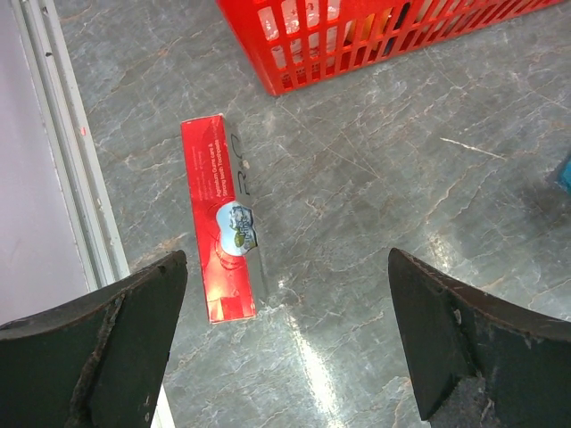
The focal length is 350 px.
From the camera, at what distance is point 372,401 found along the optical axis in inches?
13.17

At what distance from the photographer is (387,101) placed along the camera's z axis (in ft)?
1.19

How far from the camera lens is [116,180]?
37.2cm

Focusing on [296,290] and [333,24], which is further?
[296,290]

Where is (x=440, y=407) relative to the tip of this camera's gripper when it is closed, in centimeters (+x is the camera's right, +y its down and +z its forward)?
(4.5, 3.6, -5.0)

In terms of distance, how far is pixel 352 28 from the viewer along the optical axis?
0.28 meters

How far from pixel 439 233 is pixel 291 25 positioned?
0.23m

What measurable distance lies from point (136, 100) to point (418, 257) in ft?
1.12

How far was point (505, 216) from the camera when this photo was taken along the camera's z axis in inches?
13.56

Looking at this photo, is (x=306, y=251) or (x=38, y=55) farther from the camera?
(x=38, y=55)

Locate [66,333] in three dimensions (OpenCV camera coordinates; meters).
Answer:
(-0.046, 0.024, 0.070)

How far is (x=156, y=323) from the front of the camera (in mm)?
117

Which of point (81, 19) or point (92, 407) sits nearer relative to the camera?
point (92, 407)

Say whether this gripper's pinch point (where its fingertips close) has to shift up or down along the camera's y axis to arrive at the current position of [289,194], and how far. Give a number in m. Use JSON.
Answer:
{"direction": "up", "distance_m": 0.040}

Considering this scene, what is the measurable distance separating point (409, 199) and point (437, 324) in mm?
267

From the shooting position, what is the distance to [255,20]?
21.8 centimetres

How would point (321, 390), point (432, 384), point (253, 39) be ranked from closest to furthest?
1. point (432, 384)
2. point (253, 39)
3. point (321, 390)

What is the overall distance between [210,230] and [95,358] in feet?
0.77

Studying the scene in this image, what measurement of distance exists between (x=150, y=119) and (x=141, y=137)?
0.02 m

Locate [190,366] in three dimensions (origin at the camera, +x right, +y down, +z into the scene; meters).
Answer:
(-0.101, 0.152, 0.348)

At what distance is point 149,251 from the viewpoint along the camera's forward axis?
14.25 inches

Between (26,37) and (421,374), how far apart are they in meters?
0.54

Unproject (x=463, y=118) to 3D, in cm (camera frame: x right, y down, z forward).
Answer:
(17.7, -10.0, 35.7)

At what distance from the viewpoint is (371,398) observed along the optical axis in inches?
13.18

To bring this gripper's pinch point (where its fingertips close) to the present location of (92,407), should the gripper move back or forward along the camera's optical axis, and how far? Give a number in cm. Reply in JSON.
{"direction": "back", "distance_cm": 7.0}

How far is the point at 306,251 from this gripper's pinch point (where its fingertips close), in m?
0.20

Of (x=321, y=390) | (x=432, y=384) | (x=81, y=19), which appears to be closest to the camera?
(x=432, y=384)
